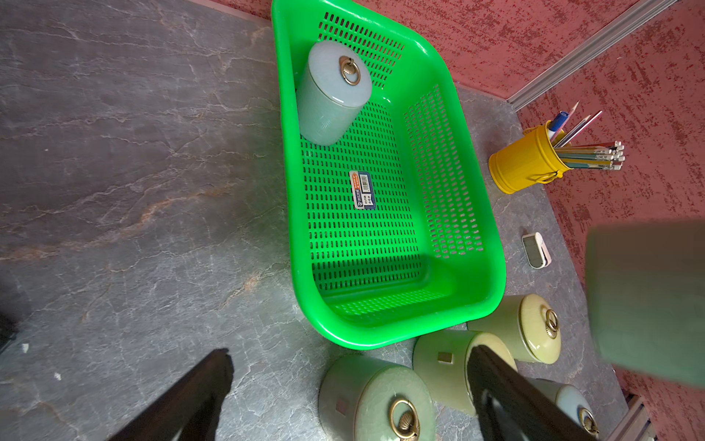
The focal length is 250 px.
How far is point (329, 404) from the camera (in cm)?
23.2
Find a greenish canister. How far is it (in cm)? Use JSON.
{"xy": [375, 403], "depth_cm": 19.4}
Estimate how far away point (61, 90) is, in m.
0.23
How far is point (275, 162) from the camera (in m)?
0.31
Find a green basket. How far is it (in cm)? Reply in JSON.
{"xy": [400, 270], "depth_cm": 34.7}
